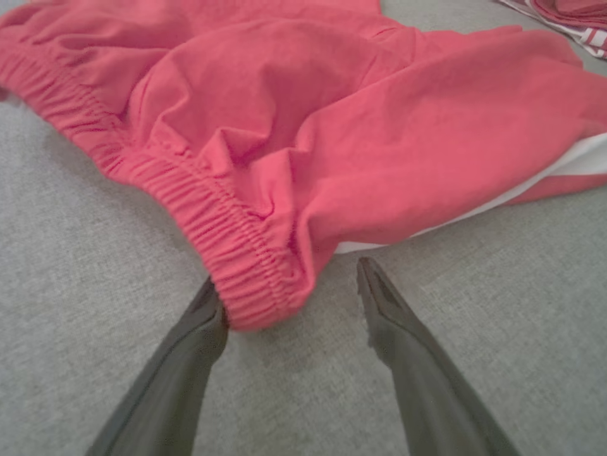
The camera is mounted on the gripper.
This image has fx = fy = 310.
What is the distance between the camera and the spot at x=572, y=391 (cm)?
10.8 centimeters
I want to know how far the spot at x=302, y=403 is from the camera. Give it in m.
0.094 meters
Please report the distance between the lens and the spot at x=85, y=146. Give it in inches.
4.2 inches
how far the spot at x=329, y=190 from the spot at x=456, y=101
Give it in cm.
9.8 centimeters
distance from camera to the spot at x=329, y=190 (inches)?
4.5 inches
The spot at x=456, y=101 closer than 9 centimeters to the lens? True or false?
False
